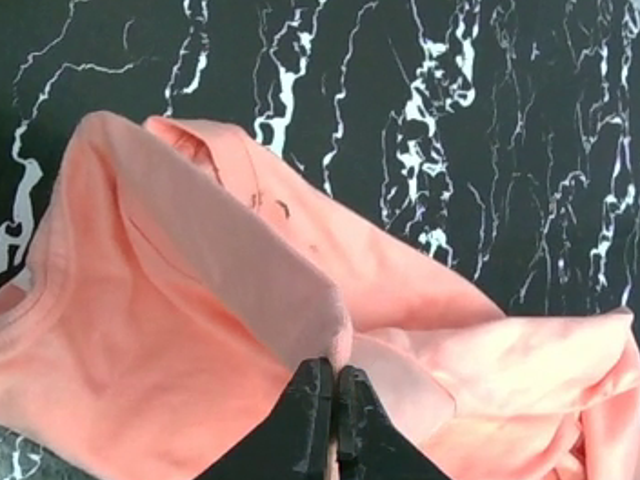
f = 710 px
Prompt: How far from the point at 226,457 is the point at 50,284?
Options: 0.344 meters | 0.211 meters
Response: 0.211 meters

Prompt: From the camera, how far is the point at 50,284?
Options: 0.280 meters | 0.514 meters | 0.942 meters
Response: 0.280 meters

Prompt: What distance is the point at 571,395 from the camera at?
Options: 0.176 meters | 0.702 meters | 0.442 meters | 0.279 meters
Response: 0.442 meters

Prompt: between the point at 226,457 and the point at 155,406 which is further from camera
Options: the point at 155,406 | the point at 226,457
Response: the point at 155,406

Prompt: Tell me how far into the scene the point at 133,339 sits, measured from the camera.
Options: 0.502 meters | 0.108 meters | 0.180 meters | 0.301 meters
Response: 0.301 meters

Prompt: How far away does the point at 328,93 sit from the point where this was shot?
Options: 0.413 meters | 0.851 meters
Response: 0.413 meters

